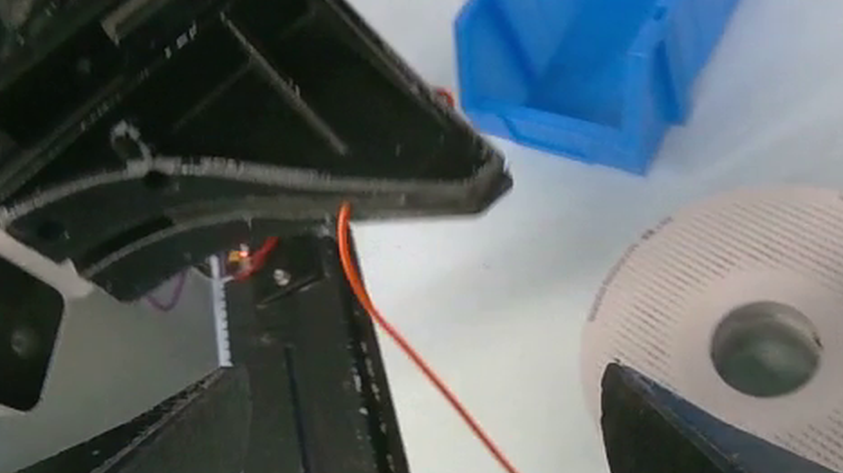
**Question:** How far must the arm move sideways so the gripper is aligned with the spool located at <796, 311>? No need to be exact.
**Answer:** It comes to 20 centimeters right.

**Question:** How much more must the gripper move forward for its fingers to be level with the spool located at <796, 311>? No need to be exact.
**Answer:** 15 centimeters in the pointing direction.

